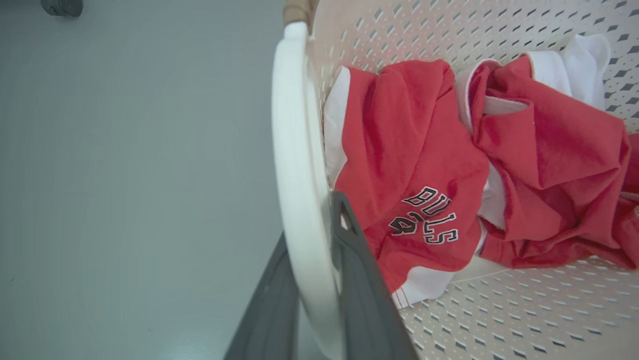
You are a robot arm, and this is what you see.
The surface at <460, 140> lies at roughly 6.2in from the camera.
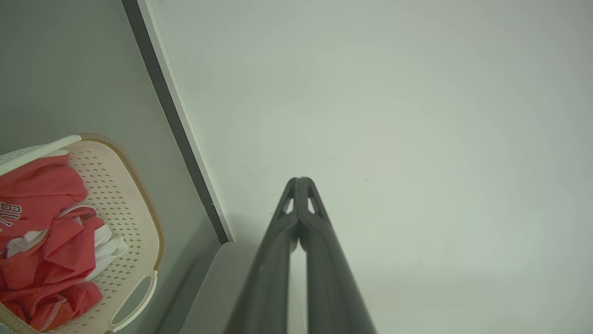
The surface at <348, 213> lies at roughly 30.0in from the camera.
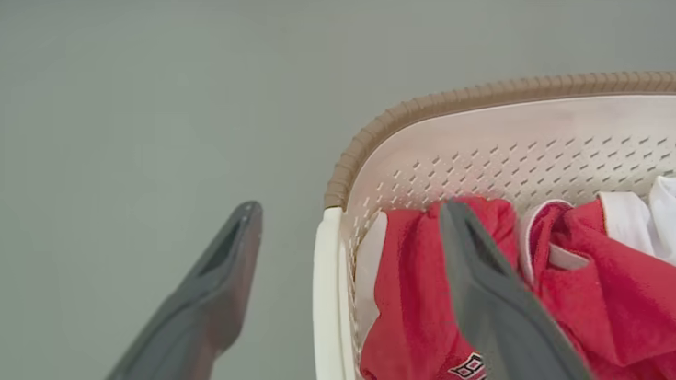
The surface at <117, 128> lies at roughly 15.9in from the camera.
